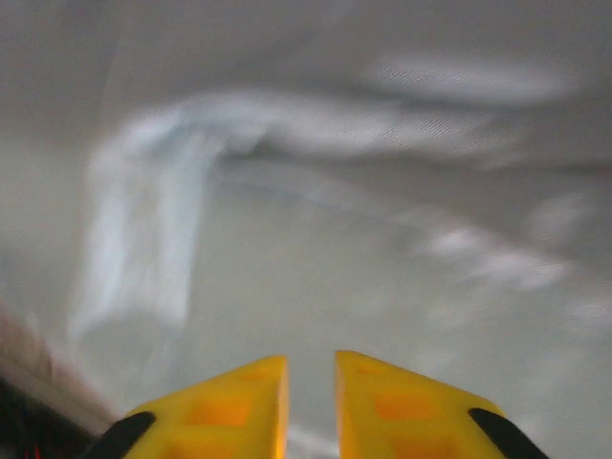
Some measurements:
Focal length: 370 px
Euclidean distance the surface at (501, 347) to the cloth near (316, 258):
4.4 inches.
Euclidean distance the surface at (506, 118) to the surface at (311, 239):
4.9 inches.
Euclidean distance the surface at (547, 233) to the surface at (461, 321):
2.4 inches.
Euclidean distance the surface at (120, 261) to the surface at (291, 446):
7.4 inches.
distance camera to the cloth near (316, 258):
9.0 inches.
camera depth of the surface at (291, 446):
9.6 inches.
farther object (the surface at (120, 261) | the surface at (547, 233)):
The surface at (120, 261).
